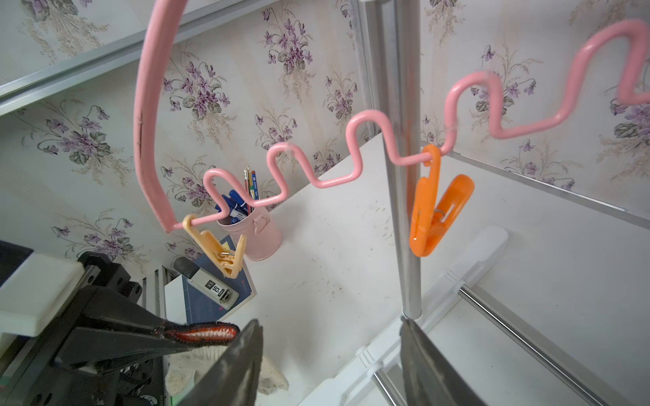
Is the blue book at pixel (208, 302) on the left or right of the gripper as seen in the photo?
Left
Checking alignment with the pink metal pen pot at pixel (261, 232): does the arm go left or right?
Left
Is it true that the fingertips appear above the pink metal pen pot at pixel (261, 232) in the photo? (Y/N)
N
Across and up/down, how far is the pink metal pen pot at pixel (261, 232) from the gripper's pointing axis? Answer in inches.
Left 5.4 in / down 6.7 in
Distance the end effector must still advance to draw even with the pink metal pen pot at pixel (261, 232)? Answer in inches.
About 12.8 in
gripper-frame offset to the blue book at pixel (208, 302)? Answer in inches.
Left 9.4 in / down 11.0 in / forward 10.0 in
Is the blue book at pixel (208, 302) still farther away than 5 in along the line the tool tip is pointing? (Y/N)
Y
